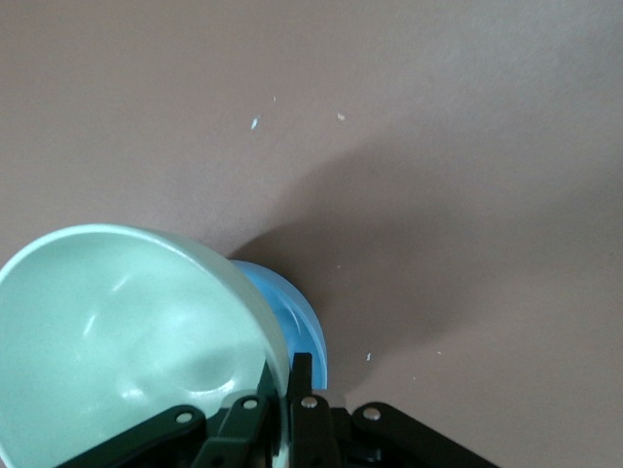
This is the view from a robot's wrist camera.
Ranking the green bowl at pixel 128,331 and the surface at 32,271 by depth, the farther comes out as the green bowl at pixel 128,331.
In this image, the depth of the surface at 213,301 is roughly 174 millimeters.
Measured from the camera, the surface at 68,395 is 162 millimeters away.
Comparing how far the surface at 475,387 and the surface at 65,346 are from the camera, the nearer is the surface at 65,346.
